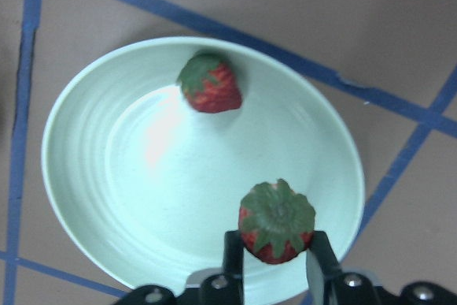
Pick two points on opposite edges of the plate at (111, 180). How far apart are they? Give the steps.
Actual size ≈ 18.8 cm
Opposite edges: (46, 191), (347, 128)
Size in pixels = √((347 − 46)² + (191 − 128)²) = 308 px
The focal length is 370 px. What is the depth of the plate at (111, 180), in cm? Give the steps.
Distance from the camera = focal length × actual size ÷ size in pixels = 370 × 18.8 ÷ 308 = 22.6 cm
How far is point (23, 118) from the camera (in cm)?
24.0
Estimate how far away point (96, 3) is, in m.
0.203
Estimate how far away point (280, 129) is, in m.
0.223
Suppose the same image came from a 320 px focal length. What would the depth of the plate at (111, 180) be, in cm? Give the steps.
Distance from the camera = focal length × actual size ÷ size in pixels = 320 × 18.8 ÷ 308 = 19.5 cm
